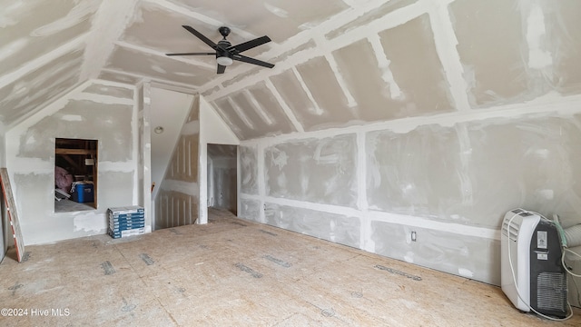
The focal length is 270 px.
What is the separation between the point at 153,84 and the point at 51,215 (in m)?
2.85

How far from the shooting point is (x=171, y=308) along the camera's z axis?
2.47 metres

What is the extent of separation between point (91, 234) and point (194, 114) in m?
3.00

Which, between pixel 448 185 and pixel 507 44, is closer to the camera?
pixel 507 44

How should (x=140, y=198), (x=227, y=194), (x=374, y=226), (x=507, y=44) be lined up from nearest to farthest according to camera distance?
(x=507, y=44)
(x=374, y=226)
(x=140, y=198)
(x=227, y=194)

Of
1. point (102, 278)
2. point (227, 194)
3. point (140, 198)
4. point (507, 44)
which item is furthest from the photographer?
point (227, 194)

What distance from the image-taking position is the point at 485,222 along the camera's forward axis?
3012 millimetres

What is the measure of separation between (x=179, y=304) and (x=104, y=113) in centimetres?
413

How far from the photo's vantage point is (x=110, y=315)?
2.35 meters

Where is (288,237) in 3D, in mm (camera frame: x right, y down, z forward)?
(-41, 1322, 4852)

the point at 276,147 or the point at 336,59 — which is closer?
the point at 336,59

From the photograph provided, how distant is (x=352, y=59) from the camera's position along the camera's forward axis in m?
3.26

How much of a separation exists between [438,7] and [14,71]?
3.88m

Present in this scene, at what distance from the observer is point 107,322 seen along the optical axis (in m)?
2.25

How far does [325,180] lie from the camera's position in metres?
4.64

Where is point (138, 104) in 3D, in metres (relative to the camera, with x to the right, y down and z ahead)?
(-3.00, -1.17, 5.35)

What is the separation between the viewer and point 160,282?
300 cm

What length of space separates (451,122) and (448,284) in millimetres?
1847

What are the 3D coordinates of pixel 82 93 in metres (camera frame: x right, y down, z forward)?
(-3.67, -1.24, 4.79)

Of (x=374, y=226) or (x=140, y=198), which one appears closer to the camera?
(x=374, y=226)

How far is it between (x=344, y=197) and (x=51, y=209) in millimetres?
4830

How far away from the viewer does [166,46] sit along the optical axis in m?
3.61

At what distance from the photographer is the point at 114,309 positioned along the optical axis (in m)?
2.45
